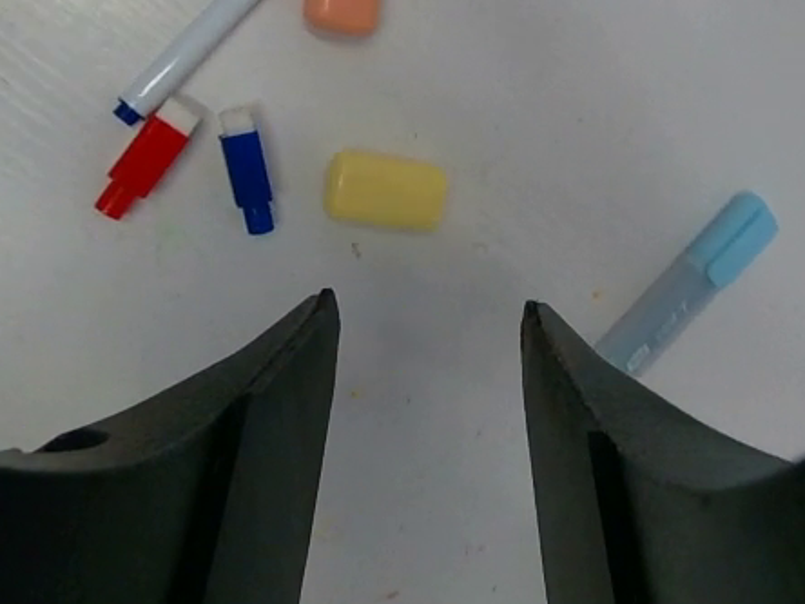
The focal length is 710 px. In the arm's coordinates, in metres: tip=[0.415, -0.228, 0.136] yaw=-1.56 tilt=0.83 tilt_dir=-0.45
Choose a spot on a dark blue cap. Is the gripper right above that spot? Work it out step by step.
Dark blue cap: at (245, 169)
Going straight down, the gripper lands at: (304, 232)
Offset right in the picture ~ -0.021 m
Offset up in the picture ~ 0.023 m
Picture right, in the arm's axes = (cos(yaw), sin(yaw)) = (cos(-1.56), sin(-1.56)) = (0.011, -1.000)
Picture up, in the arm's axes = (-sin(yaw), cos(yaw)) = (1.000, 0.011)
Move = offset right * picture right + offset up * picture up = -0.021 * (0.011, -1.000) + 0.023 * (1.000, 0.011) = (0.023, 0.021) m
Target = tip + move = (0.415, -0.228) + (0.023, 0.021) = (0.438, -0.207) m
Length of the move = sqrt(0.023**2 + 0.021**2) = 0.031 m
Lined up (within 0.02 m)? 0.031 >= 0.02, so no
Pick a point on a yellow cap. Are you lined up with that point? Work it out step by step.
Yellow cap: at (385, 193)
Going straight down, the gripper lands at: (304, 232)
Offset right in the picture ~ 0.023 m
Offset up in the picture ~ 0.015 m
Picture right, in the arm's axes = (cos(yaw), sin(yaw)) = (cos(-1.56), sin(-1.56)) = (0.011, -1.000)
Picture up, in the arm's axes = (-sin(yaw), cos(yaw)) = (1.000, 0.011)
Move = offset right * picture right + offset up * picture up = 0.023 * (0.011, -1.000) + 0.015 * (1.000, 0.011) = (0.015, -0.023) m
Target = tip + move = (0.415, -0.228) + (0.015, -0.023) = (0.430, -0.251) m
Length of the move = sqrt(0.015**2 + (-0.023)**2) = 0.027 m
Lined up (within 0.02 m)? 0.027 >= 0.02, so no
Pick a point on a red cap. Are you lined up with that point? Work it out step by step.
Red cap: at (149, 156)
Going straight down, the gripper lands at: (304, 232)
Offset right in the picture ~ -0.049 m
Offset up in the picture ~ 0.028 m
Picture right, in the arm's axes = (cos(yaw), sin(yaw)) = (cos(-1.56), sin(-1.56)) = (0.011, -1.000)
Picture up, in the arm's axes = (-sin(yaw), cos(yaw)) = (1.000, 0.011)
Move = offset right * picture right + offset up * picture up = -0.049 * (0.011, -1.000) + 0.028 * (1.000, 0.011) = (0.027, 0.049) m
Target = tip + move = (0.415, -0.228) + (0.027, 0.049) = (0.442, -0.179) m
Length of the move = sqrt(0.027**2 + 0.049**2) = 0.056 m
Lined up (within 0.02 m)? 0.056 >= 0.02, so no
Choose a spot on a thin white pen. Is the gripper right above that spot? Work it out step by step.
Thin white pen: at (213, 26)
Going straight down, the gripper lands at: (304, 232)
Offset right in the picture ~ -0.028 m
Offset up in the picture ~ 0.067 m
Picture right, in the arm's axes = (cos(yaw), sin(yaw)) = (cos(-1.56), sin(-1.56)) = (0.011, -1.000)
Picture up, in the arm's axes = (-sin(yaw), cos(yaw)) = (1.000, 0.011)
Move = offset right * picture right + offset up * picture up = -0.028 * (0.011, -1.000) + 0.067 * (1.000, 0.011) = (0.067, 0.029) m
Target = tip + move = (0.415, -0.228) + (0.067, 0.029) = (0.482, -0.199) m
Length of the move = sqrt(0.067**2 + 0.029**2) = 0.073 m
Lined up (within 0.02 m)? 0.073 >= 0.02, so no
